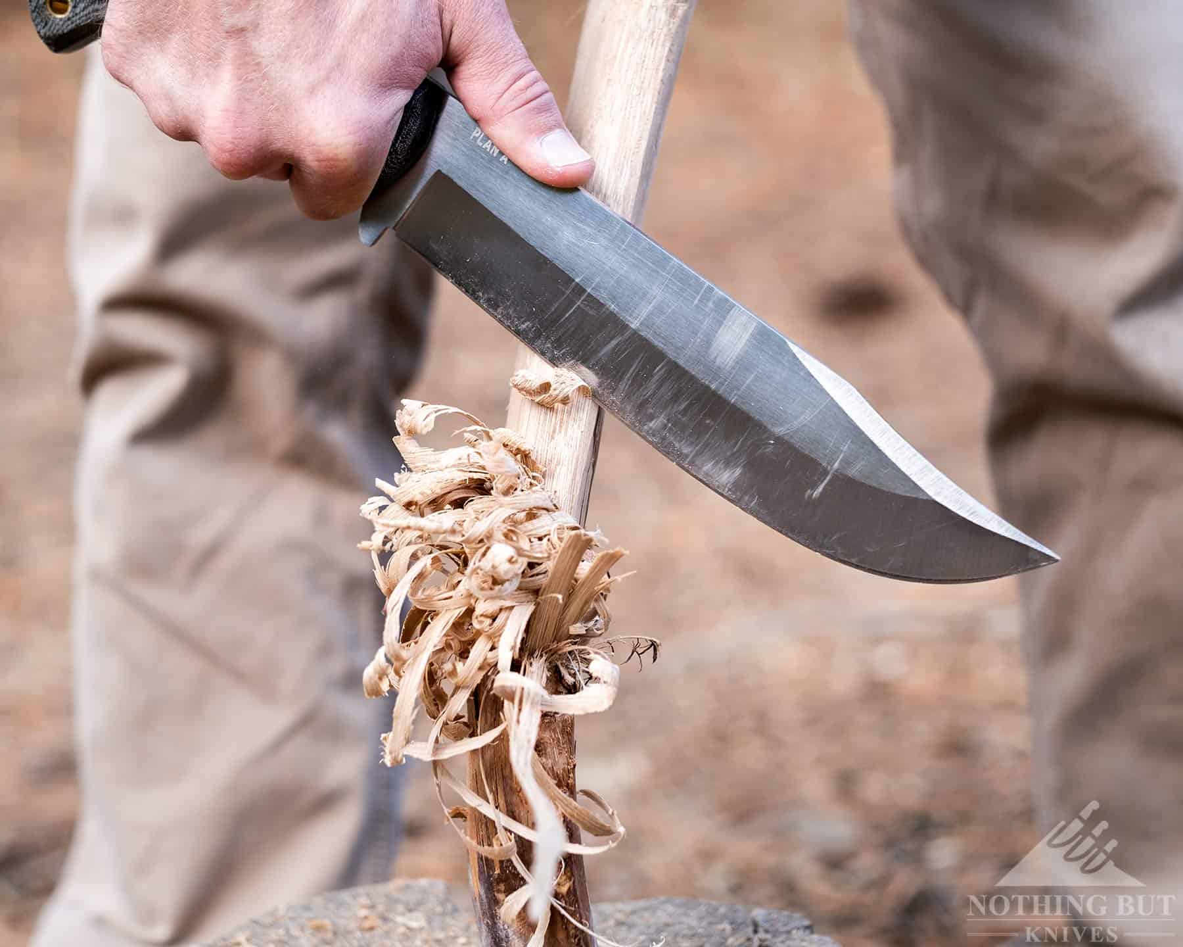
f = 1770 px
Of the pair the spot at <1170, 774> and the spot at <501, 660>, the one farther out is the spot at <1170, 774>.
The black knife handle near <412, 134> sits 47.4 centimetres from the camera.
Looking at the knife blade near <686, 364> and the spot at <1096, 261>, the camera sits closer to the knife blade near <686, 364>.
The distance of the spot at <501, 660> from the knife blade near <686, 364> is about 9.5 centimetres.
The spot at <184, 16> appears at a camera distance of 46.0 centimetres.
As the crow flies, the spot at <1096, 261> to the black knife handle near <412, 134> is 23.2 centimetres.
